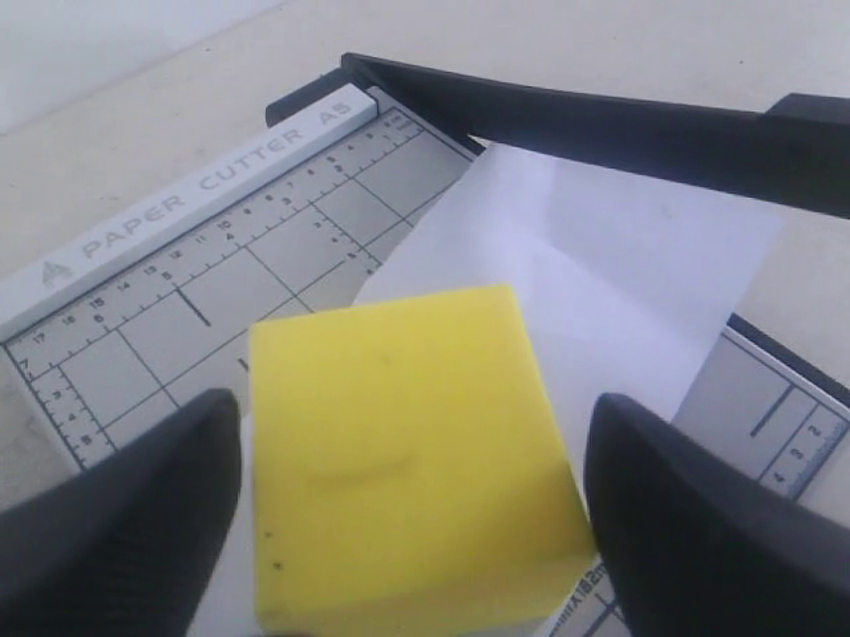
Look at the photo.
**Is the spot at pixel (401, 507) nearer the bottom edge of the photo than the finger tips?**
yes

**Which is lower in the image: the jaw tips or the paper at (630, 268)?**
the jaw tips

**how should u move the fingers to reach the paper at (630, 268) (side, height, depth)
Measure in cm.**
right: 7.3 cm, up: 0.1 cm and forward: 9.8 cm

